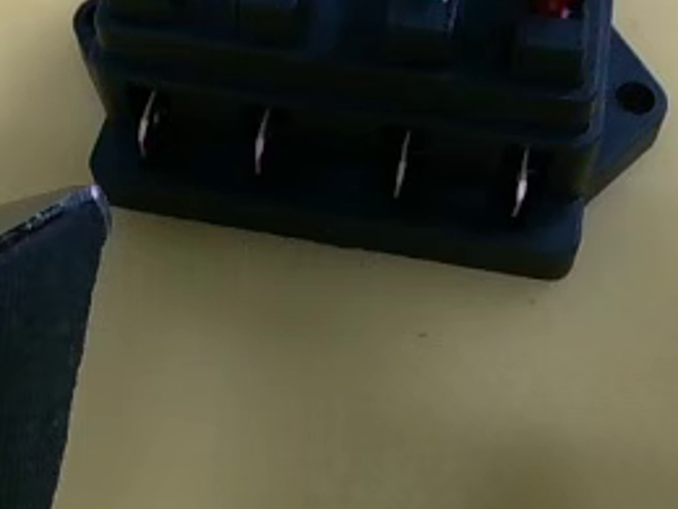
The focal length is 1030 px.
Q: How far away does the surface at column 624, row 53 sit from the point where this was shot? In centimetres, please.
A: roughly 13.3 cm
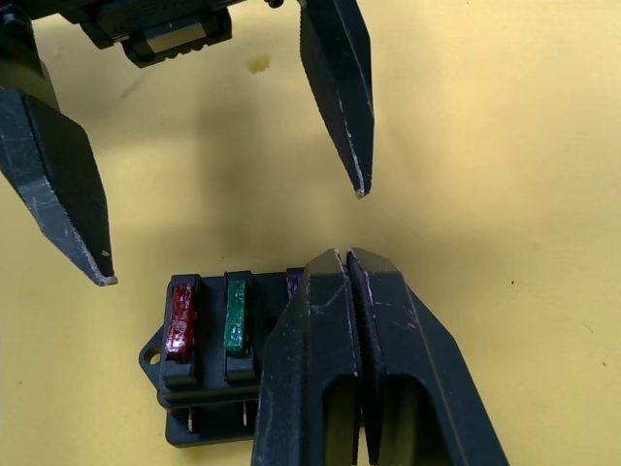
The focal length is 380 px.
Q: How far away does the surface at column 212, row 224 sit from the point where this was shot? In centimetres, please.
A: roughly 14.7 cm
